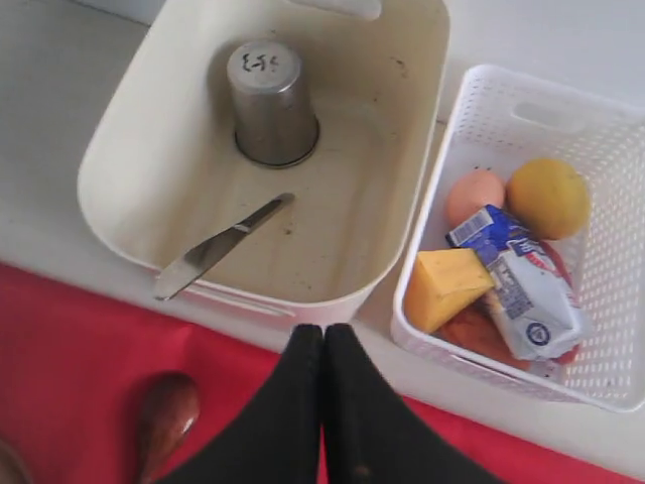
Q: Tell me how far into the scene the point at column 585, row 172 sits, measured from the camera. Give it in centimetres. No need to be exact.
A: 42 cm, roughly.
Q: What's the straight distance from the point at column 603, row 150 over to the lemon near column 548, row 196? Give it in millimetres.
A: Around 73 mm, point to point.
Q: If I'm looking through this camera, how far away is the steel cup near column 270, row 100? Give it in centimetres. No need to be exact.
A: I'd say 37 cm.
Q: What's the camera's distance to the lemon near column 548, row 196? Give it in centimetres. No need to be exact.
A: Depth: 36 cm.
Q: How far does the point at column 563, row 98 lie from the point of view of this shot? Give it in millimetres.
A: Roughly 365 mm.
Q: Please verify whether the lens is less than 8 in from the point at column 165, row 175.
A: no
